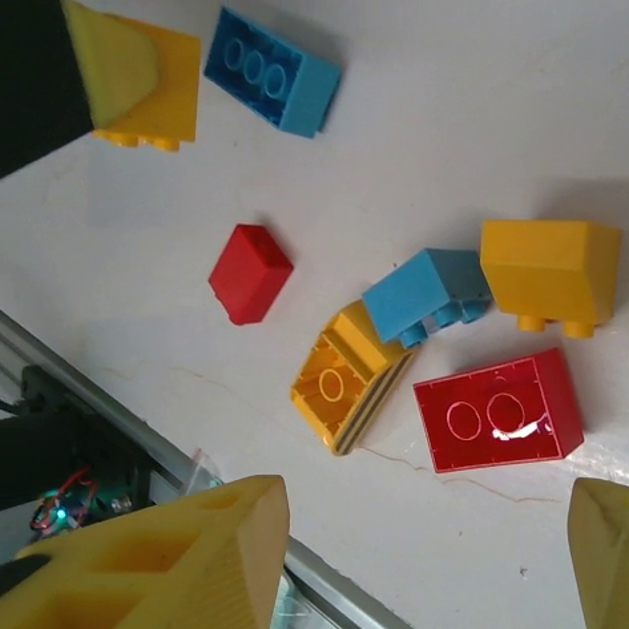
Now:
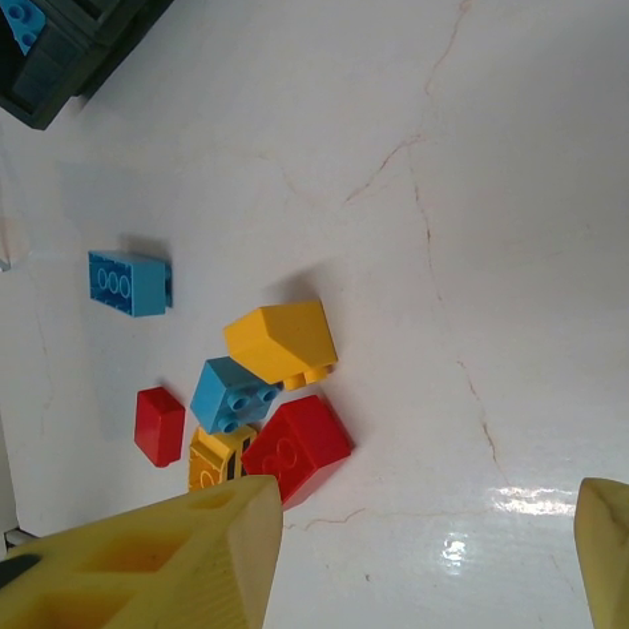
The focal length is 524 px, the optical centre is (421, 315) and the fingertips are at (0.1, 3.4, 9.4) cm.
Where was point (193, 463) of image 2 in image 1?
[318, 353]
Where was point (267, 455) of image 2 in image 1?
[464, 401]
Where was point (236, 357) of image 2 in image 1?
[488, 266]
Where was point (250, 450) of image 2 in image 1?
[438, 383]
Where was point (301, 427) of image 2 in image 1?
[547, 394]
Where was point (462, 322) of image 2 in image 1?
out of view
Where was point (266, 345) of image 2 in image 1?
[563, 275]
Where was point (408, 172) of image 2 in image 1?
out of view
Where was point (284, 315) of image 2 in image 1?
[602, 243]
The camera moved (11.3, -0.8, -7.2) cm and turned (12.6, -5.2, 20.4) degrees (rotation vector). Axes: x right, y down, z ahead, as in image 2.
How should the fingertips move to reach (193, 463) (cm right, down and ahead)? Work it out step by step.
Same point in image 1: (318, 353)
Lens distortion: small
Without the rotation = (318, 353) rotated by (-12.6, 5.2, -20.4) degrees = (403, 496)
Shift in x = 403 − 193 = 210 px
Pixels from centre = 403 − 421 = -18 px
Depth = (focal length × move right − pixels from centre × move ahead) ÷ shift = (524 × 11.3 − (-18) × (-7.2)) ÷ 210 = (5921.2 − 129.6) ÷ 210 = 5791.6 ÷ 210 = 27.6 cm
Right of the camera = (x − centre x) × depth ÷ focal length = (193 − 421) × 27.6 ÷ 524 = -12.0 cm
Down from the camera = (y − centre y) × depth ÷ focal length = (463 − 315) × 27.6 ÷ 524 = 7.8 cm
Offset = (right, down, depth) − fingertips = (-12.0, 7.8, 27.6) − (0.1, 3.4, 9.4) = (-12.1, 4.4, 18.2) cm
Would closing now pinch that exact spot? no
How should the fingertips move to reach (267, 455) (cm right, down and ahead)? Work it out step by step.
Same point in image 1: (464, 401)
Lens distortion: small
Without the rotation = (464, 401) rotated by (-12.6, 5.2, -20.4) degrees = (566, 494)
Shift in x = 566 − 267 = 299 px
Pixels from centre = 566 − 421 = 145 px
Depth = (focal length × move right − pixels from centre × move ahead) ÷ shift = (524 × 11.3 − 145 × (-7.2)) ÷ 299 = (5921.2 − (-1044)) ÷ 299 = 6965.2 ÷ 299 = 23.3 cm
Right of the camera = (x − centre x) × depth ÷ focal length = (267 − 421) × 23.3 ÷ 524 = -6.8 cm
Down from the camera = (y − centre y) × depth ÷ focal length = (455 − 315) × 23.3 ÷ 524 = 6.2 cm
Offset = (right, down, depth) − fingertips = (-6.8, 6.2, 23.3) − (0.1, 3.4, 9.4) = (-6.9, 2.8, 13.9) cm
Would closing now pinch that exact spot? no
